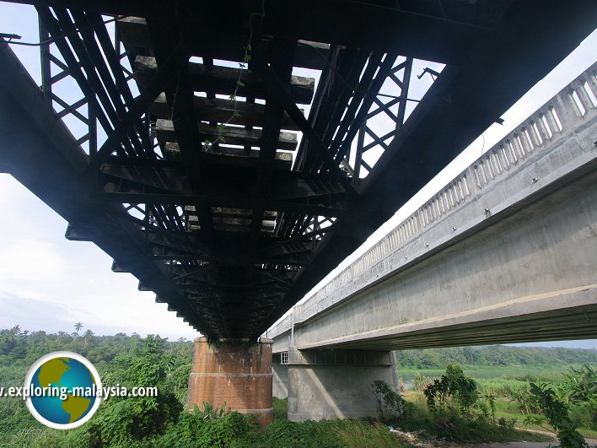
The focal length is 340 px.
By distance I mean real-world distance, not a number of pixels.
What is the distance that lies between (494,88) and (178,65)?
2.37 metres

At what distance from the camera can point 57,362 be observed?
1136cm

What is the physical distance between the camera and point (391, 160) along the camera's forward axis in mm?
3391

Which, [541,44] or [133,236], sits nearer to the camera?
[541,44]

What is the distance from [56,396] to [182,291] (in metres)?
7.07

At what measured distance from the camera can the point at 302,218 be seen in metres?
6.41

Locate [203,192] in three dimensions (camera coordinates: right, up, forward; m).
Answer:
(-1.20, 0.39, 4.28)

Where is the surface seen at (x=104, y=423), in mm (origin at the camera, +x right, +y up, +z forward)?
(-8114, -8331, 13953)

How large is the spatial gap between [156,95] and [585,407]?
29048 millimetres

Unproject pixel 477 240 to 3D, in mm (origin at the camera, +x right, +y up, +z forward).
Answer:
(3935, -373, 7714)

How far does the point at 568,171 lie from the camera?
5266 mm

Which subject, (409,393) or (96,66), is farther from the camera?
(409,393)

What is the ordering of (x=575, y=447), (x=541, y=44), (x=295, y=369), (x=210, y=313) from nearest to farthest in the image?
(x=541, y=44), (x=575, y=447), (x=210, y=313), (x=295, y=369)

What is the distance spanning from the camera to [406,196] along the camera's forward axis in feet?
13.0

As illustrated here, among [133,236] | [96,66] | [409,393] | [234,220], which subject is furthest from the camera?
[409,393]

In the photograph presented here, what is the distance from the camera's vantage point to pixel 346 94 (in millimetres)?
3507

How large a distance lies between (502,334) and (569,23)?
11730mm

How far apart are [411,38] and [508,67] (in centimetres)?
70

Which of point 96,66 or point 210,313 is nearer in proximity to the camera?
point 96,66

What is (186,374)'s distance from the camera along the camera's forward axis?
33356 millimetres

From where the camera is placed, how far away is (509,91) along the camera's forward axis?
8.69 ft

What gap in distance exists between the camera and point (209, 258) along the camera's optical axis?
7.03 meters

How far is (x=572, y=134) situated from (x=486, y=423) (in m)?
22.4
